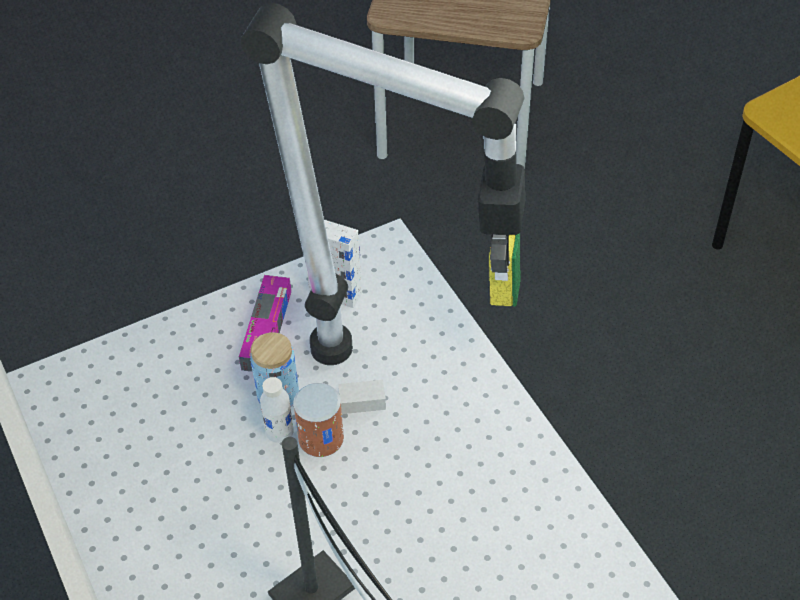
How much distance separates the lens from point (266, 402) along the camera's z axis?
1999 millimetres

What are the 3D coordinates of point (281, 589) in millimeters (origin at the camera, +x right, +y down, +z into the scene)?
(-176, 430, 1886)

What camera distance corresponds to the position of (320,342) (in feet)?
7.067

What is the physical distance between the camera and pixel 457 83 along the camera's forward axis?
1.665 m

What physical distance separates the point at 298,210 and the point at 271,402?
12.29 inches

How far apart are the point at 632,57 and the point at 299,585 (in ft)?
7.647

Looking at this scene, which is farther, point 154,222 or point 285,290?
point 154,222

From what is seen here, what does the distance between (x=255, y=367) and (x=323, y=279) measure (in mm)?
178

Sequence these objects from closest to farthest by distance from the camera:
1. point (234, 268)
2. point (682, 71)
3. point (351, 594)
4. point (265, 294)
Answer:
point (351, 594)
point (265, 294)
point (234, 268)
point (682, 71)

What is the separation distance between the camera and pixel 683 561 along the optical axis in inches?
105.68

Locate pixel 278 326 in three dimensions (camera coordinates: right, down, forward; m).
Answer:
(-0.211, 0.046, 2.201)

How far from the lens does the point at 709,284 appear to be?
3.175 metres

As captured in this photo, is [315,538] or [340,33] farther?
[340,33]

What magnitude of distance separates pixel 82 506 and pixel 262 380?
344mm

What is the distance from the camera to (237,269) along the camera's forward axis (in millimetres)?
3235

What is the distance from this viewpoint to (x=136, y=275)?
3228 millimetres

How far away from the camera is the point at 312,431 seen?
1.991 m
